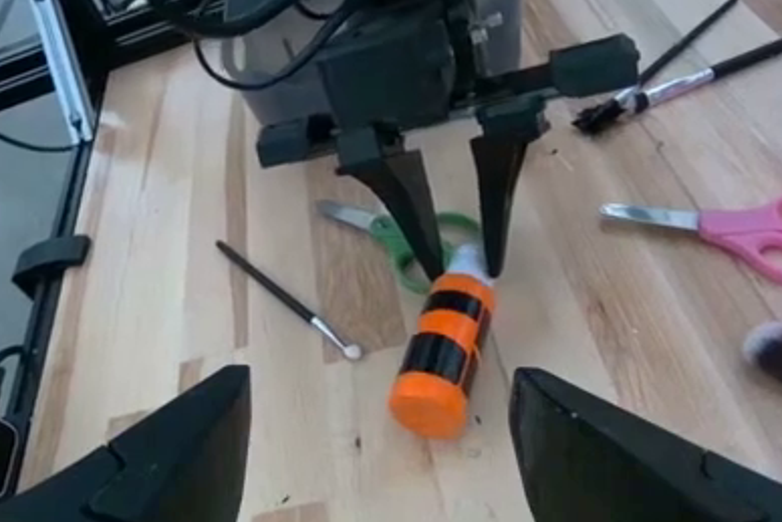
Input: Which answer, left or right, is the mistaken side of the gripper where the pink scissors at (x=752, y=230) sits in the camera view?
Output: Left
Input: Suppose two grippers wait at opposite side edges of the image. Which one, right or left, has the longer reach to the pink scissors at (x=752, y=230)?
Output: Left
